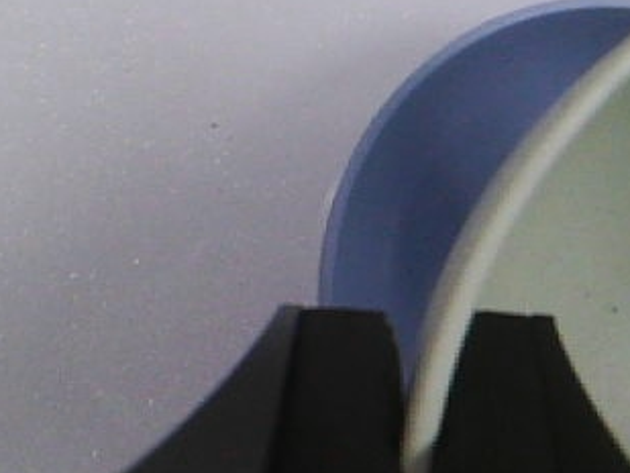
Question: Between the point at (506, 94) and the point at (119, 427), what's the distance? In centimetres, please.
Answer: Roughly 13.4 centimetres

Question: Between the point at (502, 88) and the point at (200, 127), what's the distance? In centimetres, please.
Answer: Roughly 8.7 centimetres

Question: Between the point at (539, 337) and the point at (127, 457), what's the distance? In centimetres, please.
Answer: Roughly 18.6 centimetres

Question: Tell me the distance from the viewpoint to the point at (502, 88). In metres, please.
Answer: Roughly 0.237 metres

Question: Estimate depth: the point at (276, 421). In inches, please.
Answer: Roughly 3.7 inches

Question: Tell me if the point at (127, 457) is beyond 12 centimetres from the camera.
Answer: Yes

